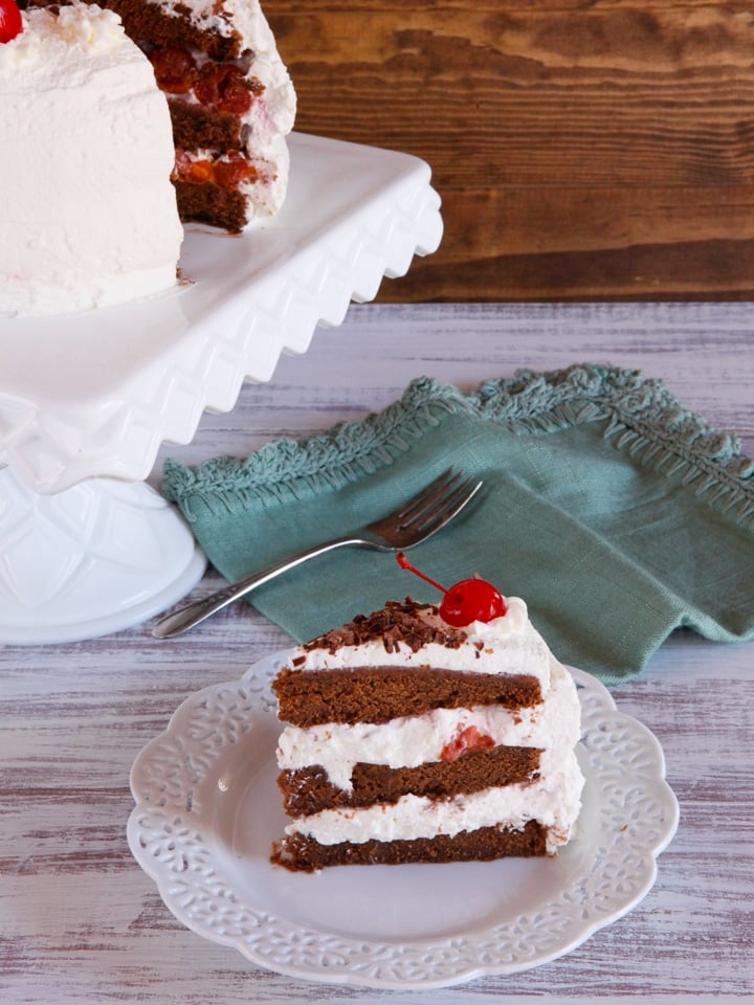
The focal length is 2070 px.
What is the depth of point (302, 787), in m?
0.74
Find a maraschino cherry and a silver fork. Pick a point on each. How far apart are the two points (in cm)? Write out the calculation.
Maraschino cherry: at (463, 598), depth ~ 73.3 cm
Silver fork: at (372, 537), depth ~ 91.6 cm
Difference in the image plane ~ 3.7 cm
Depth difference = 91.6 - 73.3 = 18.3 cm
Distance = sqrt(difference in the image plane**2 + depth difference**2) = sqrt(3.7**2 + 18.3**2) = 18.7 cm
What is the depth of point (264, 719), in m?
0.79
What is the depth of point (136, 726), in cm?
81.7
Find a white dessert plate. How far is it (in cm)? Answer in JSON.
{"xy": [383, 905], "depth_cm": 71.2}
